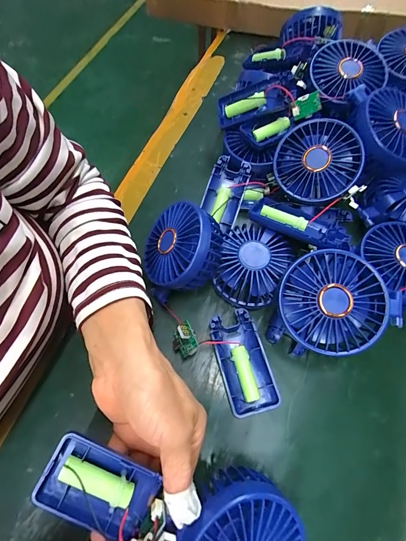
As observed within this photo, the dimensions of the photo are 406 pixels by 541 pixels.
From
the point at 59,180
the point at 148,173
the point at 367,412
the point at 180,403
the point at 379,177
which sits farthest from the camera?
the point at 148,173

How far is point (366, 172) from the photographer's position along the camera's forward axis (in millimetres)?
339

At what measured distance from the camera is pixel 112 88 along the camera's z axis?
1.61 meters

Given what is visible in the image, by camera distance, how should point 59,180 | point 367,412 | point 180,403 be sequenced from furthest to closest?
point 367,412, point 59,180, point 180,403

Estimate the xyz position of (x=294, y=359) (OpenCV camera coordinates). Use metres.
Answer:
(0.091, 0.087, 0.303)

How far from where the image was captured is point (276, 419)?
27.9 cm

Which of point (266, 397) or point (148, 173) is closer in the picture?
point (266, 397)

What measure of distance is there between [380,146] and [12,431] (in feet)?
1.47

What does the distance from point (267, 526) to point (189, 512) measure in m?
0.06

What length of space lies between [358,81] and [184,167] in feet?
0.75

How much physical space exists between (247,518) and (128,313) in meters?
0.15

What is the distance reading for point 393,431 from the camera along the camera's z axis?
0.28 m

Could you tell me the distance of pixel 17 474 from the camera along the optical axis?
0.860 feet

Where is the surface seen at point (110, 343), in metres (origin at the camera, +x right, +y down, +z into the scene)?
(-0.065, 0.051, 0.207)

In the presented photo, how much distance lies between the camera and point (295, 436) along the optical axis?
0.27 m

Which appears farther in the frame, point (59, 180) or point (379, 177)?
point (379, 177)

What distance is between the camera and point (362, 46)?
34.2 centimetres

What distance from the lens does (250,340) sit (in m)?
0.30

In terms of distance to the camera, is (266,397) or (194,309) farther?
(194,309)

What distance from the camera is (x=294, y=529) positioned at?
211 millimetres

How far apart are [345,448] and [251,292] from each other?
15.7 cm

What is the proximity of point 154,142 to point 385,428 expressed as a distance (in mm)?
422

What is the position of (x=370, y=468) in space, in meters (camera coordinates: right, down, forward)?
(0.142, 0.168, 0.266)
